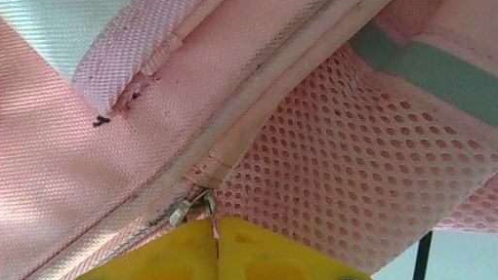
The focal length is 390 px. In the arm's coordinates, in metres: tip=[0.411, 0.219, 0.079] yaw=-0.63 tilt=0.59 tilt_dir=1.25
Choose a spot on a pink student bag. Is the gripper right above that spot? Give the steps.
Pink student bag: at (219, 101)
Where the gripper would land: (234, 217)
Gap right in the picture ≈ 0.000 m
Gap up in the picture ≈ 0.035 m
Picture right, in the arm's axes = (cos(yaw), sin(yaw)) = (cos(-0.63), sin(-0.63)) = (0.808, -0.589)
Picture up, in the arm's axes = (-sin(yaw), cos(yaw)) = (0.589, 0.808)
Move = gap right × picture right + gap up × picture up = 0.000 × (0.808, -0.589) + 0.035 × (0.589, 0.808) = (0.021, 0.028) m
New position = tip + move = (0.411, 0.219) + (0.021, 0.028) = (0.432, 0.247) m
Distance to move = √(0.021² + 0.028²) = 0.035 m
Lined up (within 0.02 m)? 0.035 ≥ 0.02, so no
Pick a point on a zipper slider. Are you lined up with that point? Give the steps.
Zipper slider: at (199, 206)
Where the gripper would land: (234, 217)
Gap right in the picture ≈ -0.008 m
Gap up in the picture ≈ 0.006 m
Picture right, in the arm's axes = (cos(yaw), sin(yaw)) = (cos(-0.63), sin(-0.63)) = (0.808, -0.589)
Picture up, in the arm's axes = (-sin(yaw), cos(yaw)) = (0.589, 0.808)
Move = gap right × picture right + gap up × picture up = -0.008 × (0.808, -0.589) + 0.006 × (0.589, 0.808) = (-0.003, 0.010) m
New position = tip + move = (0.411, 0.219) + (-0.003, 0.010) = (0.408, 0.229) m
Distance to move = √((-0.003)² + 0.010²) = 0.010 m
Lined up (within 0.02 m)? 0.010 < 0.02, so yes
